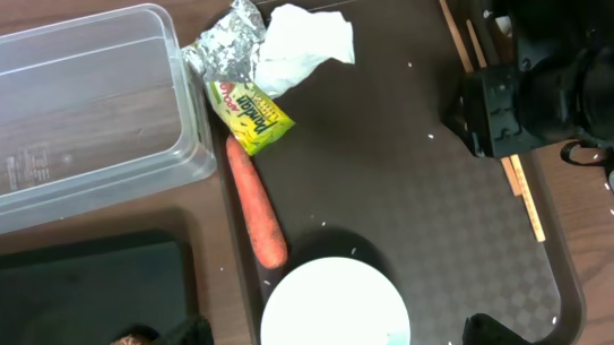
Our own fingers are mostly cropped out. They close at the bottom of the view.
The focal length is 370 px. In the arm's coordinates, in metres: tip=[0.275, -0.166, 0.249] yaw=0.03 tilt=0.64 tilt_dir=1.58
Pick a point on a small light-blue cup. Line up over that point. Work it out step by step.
Small light-blue cup: at (335, 330)
Spot straight below the gripper: (334, 292)
Error right in the picture ≈ 0.001 m
Error up in the picture ≈ -0.034 m
Picture right, in the arm's axes = (cos(yaw), sin(yaw)) = (cos(0.03), sin(0.03)) = (1.000, 0.030)
Picture up, in the arm's axes = (-sin(yaw), cos(yaw)) = (-0.030, 1.000)
Move = error right · picture right + error up · picture up = 0.001 · (1.000, 0.030) + (-0.034) · (-0.030, 1.000) = (0.002, -0.034) m
Goal = tip + move = (0.275, -0.166) + (0.002, -0.034) = (0.277, -0.200) m
Distance to move = √(0.002² + (-0.034)²) = 0.034 m
Already lined up (within 0.02 m)? 0.034 ≥ 0.02, so no
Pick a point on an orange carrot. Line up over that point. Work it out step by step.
Orange carrot: at (256, 204)
Spot straight below the gripper: (334, 292)
Error right in the picture ≈ -0.073 m
Error up in the picture ≈ 0.078 m
Picture right, in the arm's axes = (cos(yaw), sin(yaw)) = (cos(0.03), sin(0.03)) = (1.000, 0.030)
Picture up, in the arm's axes = (-sin(yaw), cos(yaw)) = (-0.030, 1.000)
Move = error right · picture right + error up · picture up = -0.073 · (1.000, 0.030) + 0.078 · (-0.030, 1.000) = (-0.075, 0.076) m
Goal = tip + move = (0.275, -0.166) + (-0.075, 0.076) = (0.200, -0.090) m
Distance to move = √((-0.075)² + 0.076²) = 0.107 m
Already lined up (within 0.02 m)? 0.107 ≥ 0.02, so no
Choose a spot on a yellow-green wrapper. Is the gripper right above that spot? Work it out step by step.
Yellow-green wrapper: at (250, 111)
Spot straight below the gripper: (334, 292)
Error right in the picture ≈ -0.086 m
Error up in the picture ≈ 0.174 m
Picture right, in the arm's axes = (cos(yaw), sin(yaw)) = (cos(0.03), sin(0.03)) = (1.000, 0.030)
Picture up, in the arm's axes = (-sin(yaw), cos(yaw)) = (-0.030, 1.000)
Move = error right · picture right + error up · picture up = -0.086 · (1.000, 0.030) + 0.174 · (-0.030, 1.000) = (-0.091, 0.171) m
Goal = tip + move = (0.275, -0.166) + (-0.091, 0.171) = (0.184, 0.005) m
Distance to move = √((-0.091)² + 0.171²) = 0.194 m
Lined up (within 0.02 m)? 0.194 ≥ 0.02, so no
